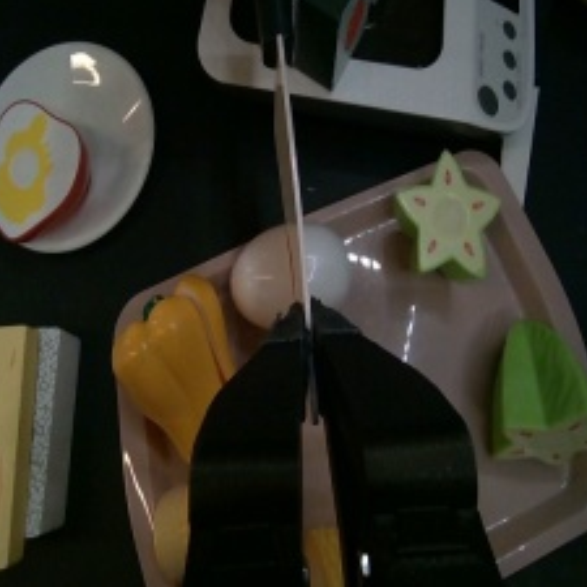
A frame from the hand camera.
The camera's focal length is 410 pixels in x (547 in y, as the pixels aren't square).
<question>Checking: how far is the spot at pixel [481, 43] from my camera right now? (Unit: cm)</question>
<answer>23.1cm</answer>
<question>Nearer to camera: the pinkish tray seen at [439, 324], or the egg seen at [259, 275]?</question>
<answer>the egg</answer>
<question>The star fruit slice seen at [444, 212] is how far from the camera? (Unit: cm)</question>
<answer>21.1cm</answer>
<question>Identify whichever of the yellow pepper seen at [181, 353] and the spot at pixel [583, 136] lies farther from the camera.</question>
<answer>the spot at pixel [583, 136]</answer>
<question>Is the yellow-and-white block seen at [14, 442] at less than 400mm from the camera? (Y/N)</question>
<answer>Y</answer>
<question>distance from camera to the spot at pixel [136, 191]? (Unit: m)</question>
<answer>0.239m</answer>
